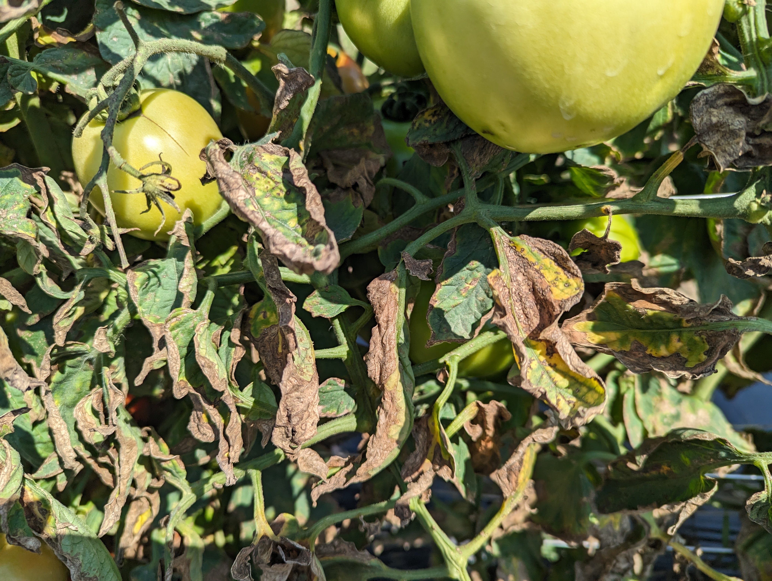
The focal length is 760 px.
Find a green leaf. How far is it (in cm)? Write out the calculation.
Location: (536, 325)
Edges: (499, 227), (574, 423)
Span in the image = √((574 - 499)² + (423 - 227)²) = 210 px
Real span ≈ 7.6 cm
Distance = focal length × real span / span in the image = 760 × 7.6 / 210 = 27.5 cm
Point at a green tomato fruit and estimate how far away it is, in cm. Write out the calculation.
Location: (145, 146)
Edges: (119, 226), (190, 98)
Span in the image = √((190 - 119)² + (226 - 98)²) = 146 px
Real span ≈ 6.1 cm
Distance = focal length × real span / span in the image = 760 × 6.1 / 146 = 31.8 cm
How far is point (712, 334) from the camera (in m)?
0.298
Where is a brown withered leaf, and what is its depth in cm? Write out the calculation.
Location: (387, 383)
Edges: (364, 480), (401, 269)
Span in the image = √((401 - 364)² + (480 - 269)²) = 214 px
Real span ≈ 8.2 cm
Distance = focal length × real span / span in the image = 760 × 8.2 / 214 = 29.1 cm
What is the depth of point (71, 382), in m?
0.326
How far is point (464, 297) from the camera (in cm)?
29.5
